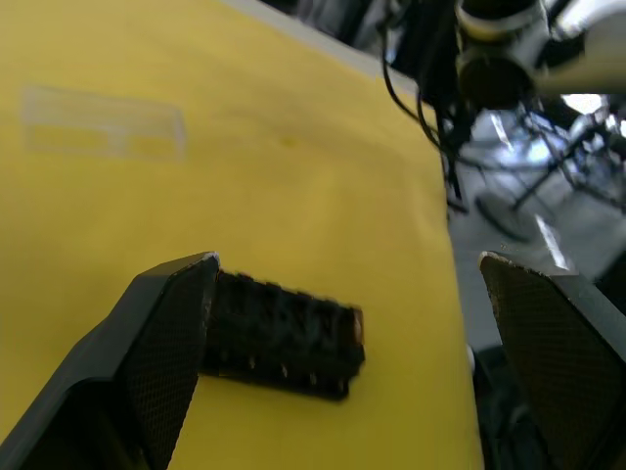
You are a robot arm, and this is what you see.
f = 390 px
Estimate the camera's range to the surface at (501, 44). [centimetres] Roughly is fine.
32
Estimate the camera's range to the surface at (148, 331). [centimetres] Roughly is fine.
6
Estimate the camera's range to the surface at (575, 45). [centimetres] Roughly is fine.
32
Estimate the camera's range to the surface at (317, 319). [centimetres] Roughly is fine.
19
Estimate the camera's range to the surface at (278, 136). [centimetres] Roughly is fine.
35
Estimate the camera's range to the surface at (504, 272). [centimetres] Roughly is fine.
9
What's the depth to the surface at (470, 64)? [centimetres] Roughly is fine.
34
